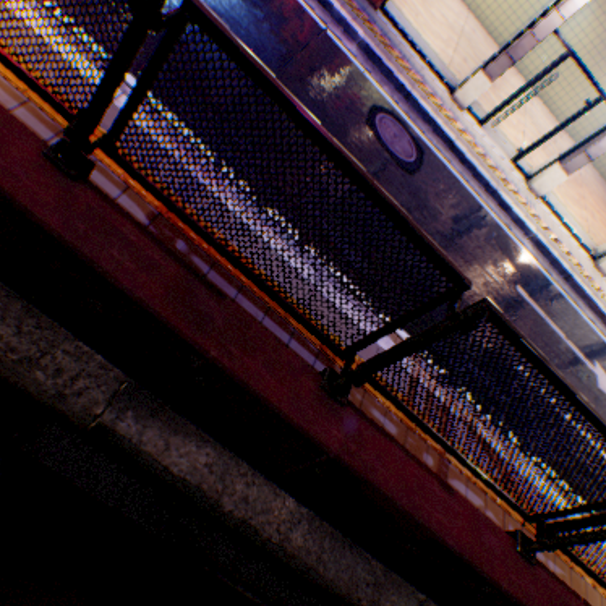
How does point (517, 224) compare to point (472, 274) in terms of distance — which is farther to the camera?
point (517, 224)

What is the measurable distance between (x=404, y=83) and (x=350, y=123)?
2600 millimetres

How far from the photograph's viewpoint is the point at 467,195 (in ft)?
34.4

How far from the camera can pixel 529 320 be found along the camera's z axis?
967cm

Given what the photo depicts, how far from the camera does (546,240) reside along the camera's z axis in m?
11.8

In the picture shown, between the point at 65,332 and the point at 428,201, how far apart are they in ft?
23.3

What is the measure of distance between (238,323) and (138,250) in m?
0.79

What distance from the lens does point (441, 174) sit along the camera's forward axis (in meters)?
10.1

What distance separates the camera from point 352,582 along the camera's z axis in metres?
4.05

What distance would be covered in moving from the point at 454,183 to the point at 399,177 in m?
2.00

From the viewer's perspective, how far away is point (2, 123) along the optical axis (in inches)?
121

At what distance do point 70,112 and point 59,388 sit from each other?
1714mm

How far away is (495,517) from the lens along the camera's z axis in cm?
597

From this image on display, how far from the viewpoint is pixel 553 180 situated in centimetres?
1225

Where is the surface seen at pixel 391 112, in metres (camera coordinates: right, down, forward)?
(1.69, -3.60, 9.91)

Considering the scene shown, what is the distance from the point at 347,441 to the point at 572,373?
7.93 m

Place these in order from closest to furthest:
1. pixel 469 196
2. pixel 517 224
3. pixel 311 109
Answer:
1. pixel 311 109
2. pixel 469 196
3. pixel 517 224

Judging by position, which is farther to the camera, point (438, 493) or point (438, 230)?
point (438, 230)

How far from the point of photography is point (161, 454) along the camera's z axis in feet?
11.7

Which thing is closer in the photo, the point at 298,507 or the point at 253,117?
the point at 298,507

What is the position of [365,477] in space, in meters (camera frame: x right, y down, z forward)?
(0.44, 1.23, 3.60)

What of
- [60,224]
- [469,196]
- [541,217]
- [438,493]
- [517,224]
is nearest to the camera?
[60,224]

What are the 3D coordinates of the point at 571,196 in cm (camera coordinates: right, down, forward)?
(783, -308, 1502)
